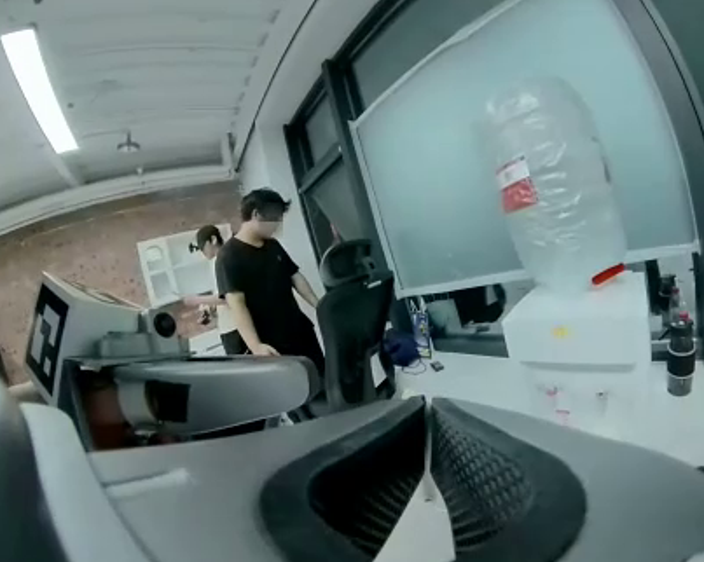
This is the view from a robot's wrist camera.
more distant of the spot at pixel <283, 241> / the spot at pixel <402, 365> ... the spot at pixel <283, 241>
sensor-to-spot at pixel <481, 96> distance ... 3.0 feet
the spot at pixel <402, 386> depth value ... 4.3 feet
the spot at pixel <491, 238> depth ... 3.6 feet
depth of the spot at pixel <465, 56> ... 3.0 feet
